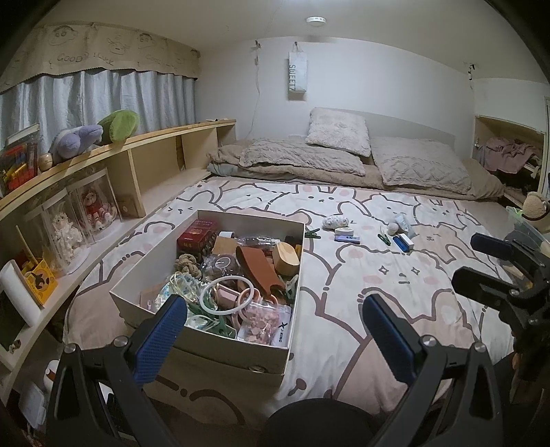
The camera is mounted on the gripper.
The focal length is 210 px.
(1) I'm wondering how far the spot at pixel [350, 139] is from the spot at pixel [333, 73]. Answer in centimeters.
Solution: 53.1
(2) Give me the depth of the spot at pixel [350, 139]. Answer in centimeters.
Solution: 107.0
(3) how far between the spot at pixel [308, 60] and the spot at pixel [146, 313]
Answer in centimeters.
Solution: 156.8
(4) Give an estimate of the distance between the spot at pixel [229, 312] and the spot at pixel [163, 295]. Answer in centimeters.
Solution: 10.8
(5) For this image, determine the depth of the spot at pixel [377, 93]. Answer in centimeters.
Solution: 107.1
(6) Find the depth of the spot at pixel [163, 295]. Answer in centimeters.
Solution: 27.6
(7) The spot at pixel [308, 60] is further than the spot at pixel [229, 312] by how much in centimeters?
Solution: 77.7
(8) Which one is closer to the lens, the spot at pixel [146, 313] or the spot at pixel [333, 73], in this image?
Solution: spot at pixel [146, 313]
